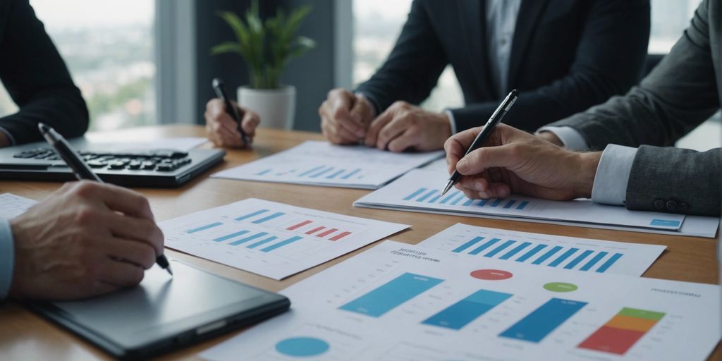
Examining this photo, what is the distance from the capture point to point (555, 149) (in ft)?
3.69

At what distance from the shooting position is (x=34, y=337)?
62 cm

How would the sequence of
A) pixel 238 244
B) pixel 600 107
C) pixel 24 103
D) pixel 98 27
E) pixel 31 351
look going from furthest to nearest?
pixel 98 27
pixel 24 103
pixel 600 107
pixel 238 244
pixel 31 351

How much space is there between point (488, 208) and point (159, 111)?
141 inches

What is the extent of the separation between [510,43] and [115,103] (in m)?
2.78

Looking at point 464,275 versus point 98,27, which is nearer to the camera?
point 464,275

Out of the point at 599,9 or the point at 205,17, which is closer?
the point at 599,9

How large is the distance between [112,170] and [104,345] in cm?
75

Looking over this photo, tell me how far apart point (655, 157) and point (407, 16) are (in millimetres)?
1250

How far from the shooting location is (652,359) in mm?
562

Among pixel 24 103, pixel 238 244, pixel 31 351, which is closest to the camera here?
pixel 31 351

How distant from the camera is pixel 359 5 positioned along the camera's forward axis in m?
4.48

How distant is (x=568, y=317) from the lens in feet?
2.11

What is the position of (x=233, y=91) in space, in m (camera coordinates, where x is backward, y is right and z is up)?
(-4.70, -0.87, 0.61)

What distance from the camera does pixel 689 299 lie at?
2.28 ft

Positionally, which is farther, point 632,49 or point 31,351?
point 632,49

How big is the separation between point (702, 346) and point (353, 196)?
0.69m

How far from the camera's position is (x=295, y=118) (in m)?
4.77

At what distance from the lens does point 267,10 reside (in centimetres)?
481

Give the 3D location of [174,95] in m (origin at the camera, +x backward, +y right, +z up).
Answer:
(-4.36, -1.18, 0.54)

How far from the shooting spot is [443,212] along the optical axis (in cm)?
107

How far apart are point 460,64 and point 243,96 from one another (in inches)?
88.2

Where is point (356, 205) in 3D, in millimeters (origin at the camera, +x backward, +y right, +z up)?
(-1120, -7, -41)
